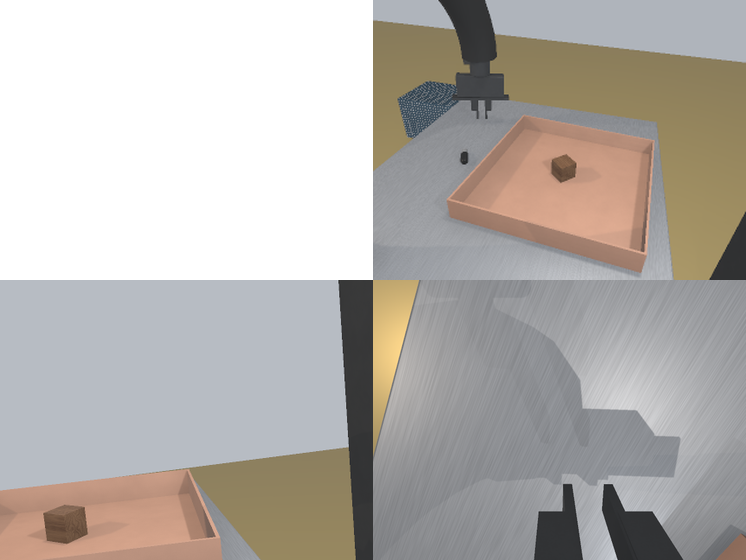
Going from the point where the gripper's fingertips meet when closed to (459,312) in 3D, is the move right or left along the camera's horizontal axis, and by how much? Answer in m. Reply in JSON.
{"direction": "left", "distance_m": 0.063}

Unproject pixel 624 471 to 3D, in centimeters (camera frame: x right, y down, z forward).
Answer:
(3.8, 3.0, 13.9)

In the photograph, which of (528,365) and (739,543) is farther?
(739,543)

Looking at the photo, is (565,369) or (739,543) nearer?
(565,369)

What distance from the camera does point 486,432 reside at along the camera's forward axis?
134 mm

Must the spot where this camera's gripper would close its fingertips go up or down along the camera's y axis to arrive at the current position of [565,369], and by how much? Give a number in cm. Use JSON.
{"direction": "up", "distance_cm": 6.6}

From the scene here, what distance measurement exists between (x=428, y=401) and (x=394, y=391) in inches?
0.74

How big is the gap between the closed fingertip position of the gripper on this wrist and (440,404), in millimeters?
93

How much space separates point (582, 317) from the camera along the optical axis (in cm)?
11.6

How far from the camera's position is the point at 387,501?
148 millimetres

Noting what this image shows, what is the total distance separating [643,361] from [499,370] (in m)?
0.07

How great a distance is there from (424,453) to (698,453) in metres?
0.16

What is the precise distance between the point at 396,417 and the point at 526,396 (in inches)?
2.94

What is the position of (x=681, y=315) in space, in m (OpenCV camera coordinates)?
(0.059, -0.051, 0.115)

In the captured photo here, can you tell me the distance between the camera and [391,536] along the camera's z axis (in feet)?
0.51

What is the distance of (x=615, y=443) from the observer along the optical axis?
0.440 ft

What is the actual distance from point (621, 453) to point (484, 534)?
4.00 inches

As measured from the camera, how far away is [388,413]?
13.2 centimetres

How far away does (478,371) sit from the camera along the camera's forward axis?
0.408ft

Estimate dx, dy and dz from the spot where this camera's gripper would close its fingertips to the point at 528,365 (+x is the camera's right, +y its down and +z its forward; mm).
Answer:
(-30, -68, -1)

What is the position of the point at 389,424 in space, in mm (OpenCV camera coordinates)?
(-96, 3, 133)

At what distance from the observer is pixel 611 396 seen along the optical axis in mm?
127

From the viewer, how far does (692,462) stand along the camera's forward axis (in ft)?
0.45

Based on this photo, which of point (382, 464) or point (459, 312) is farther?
point (382, 464)
